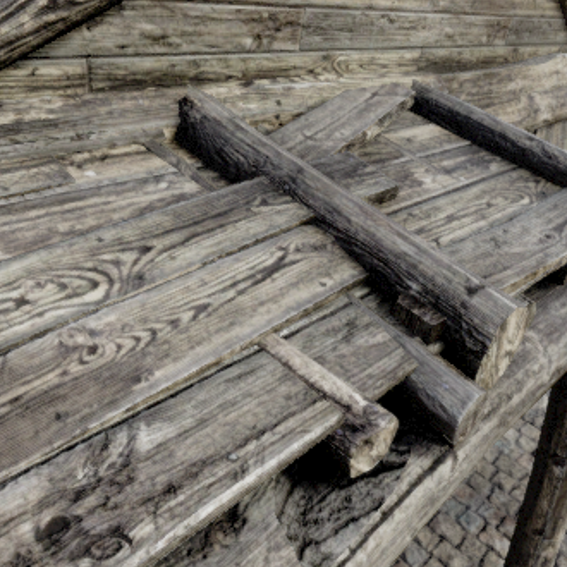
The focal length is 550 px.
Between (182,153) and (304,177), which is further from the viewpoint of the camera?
(182,153)

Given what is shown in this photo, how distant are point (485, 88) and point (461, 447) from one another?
15.0ft

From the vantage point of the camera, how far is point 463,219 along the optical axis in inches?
126

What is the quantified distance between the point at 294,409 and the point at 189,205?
1162 mm

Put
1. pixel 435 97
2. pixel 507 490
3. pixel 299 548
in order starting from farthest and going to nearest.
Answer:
1. pixel 507 490
2. pixel 435 97
3. pixel 299 548

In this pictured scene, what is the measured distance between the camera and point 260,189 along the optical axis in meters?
2.80

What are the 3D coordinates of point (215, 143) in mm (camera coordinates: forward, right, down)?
(3109, -367, -792)

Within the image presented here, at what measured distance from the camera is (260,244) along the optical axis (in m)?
2.49

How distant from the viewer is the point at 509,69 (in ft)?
18.8

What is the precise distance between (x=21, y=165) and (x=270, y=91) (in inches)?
66.4

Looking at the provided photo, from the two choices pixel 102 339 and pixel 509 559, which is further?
pixel 509 559

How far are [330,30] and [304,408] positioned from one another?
119 inches

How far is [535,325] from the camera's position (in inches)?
113

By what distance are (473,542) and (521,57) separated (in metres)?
6.26

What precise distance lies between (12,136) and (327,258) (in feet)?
5.32

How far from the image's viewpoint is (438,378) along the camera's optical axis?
7.00ft

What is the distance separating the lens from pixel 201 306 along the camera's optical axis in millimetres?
2155

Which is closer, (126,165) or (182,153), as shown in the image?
(126,165)

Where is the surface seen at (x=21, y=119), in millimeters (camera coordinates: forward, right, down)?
(2795, -1260, -807)

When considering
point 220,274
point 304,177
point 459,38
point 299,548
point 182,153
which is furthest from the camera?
point 459,38

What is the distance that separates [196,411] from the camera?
1.86m

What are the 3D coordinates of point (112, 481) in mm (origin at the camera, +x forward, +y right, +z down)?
(1635, -468, 551)

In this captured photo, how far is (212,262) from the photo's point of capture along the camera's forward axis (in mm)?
2377
